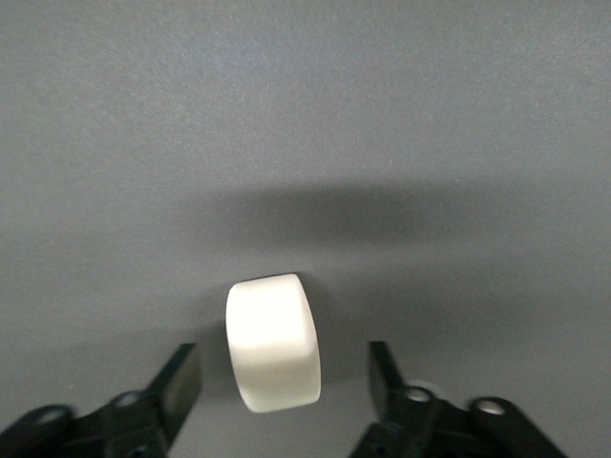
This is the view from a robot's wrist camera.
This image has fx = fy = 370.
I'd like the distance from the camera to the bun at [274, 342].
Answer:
5.7in
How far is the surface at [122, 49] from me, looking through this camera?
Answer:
6.1in
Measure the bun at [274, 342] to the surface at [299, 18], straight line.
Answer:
5.3in
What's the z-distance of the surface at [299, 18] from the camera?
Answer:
6.1in
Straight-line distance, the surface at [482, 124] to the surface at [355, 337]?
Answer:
4.7in
